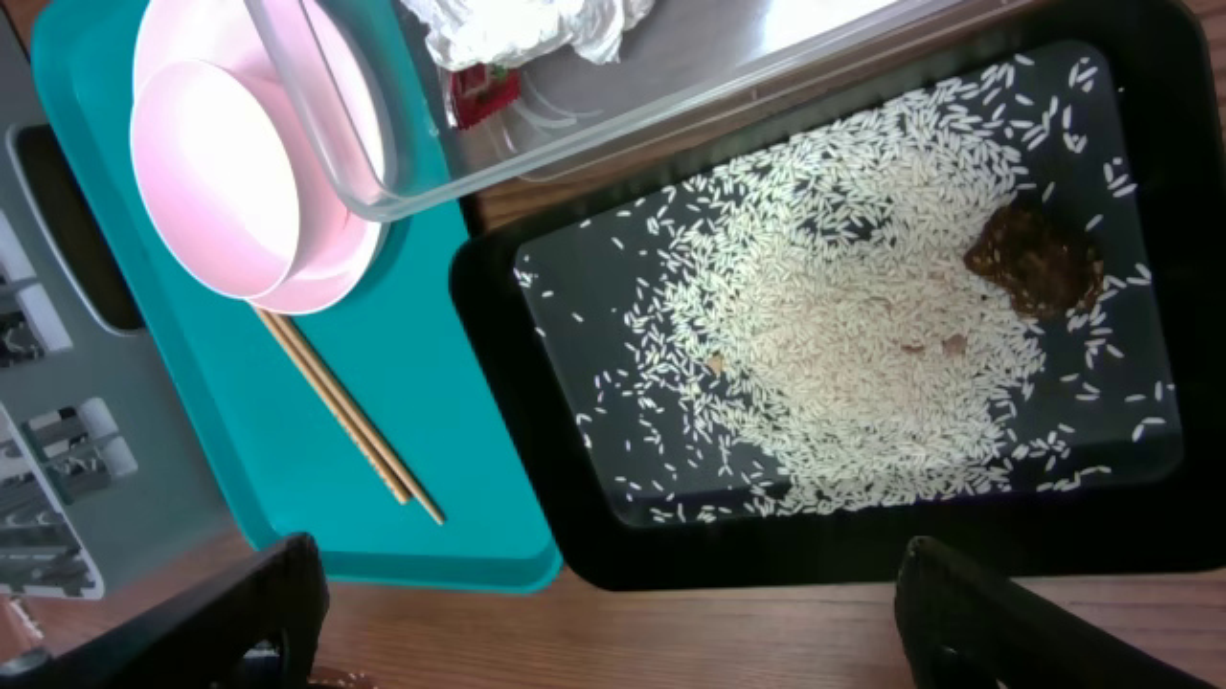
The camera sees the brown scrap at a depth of 205 mm.
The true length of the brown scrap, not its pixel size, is 43 mm.
